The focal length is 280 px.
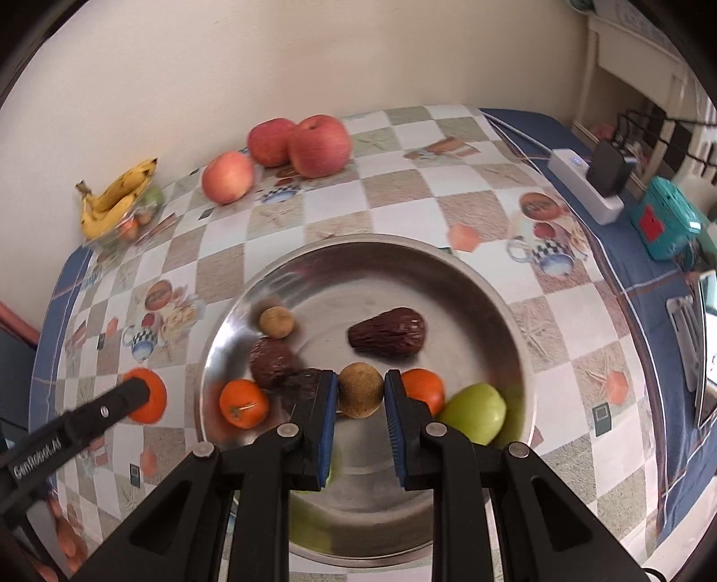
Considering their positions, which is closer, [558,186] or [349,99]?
[558,186]

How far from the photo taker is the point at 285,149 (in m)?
0.317

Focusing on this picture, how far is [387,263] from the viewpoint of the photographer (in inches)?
8.44

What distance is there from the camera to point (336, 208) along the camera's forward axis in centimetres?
26.7

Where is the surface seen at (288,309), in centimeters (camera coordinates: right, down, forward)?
(-5.8, 0.1, 22.6)

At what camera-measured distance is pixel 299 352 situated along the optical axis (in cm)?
21.2

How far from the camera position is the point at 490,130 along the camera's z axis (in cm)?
31.1

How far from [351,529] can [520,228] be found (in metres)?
0.286

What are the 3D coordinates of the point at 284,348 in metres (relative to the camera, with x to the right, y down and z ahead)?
(-0.052, 0.029, 0.191)

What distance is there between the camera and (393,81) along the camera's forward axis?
32.8 cm

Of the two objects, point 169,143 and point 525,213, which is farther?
point 169,143

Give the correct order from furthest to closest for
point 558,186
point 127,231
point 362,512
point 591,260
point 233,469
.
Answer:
1. point 127,231
2. point 558,186
3. point 591,260
4. point 362,512
5. point 233,469

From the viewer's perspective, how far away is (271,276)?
8.33 inches

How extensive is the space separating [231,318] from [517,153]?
0.402m

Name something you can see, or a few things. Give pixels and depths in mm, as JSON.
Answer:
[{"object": "bowl", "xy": [471, 287], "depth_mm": 182}, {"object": "brown fruit", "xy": [360, 388], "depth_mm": 121}]

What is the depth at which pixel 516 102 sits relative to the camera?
34.4 centimetres

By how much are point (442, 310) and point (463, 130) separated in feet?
0.979

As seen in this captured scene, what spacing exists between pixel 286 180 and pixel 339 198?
0.100m
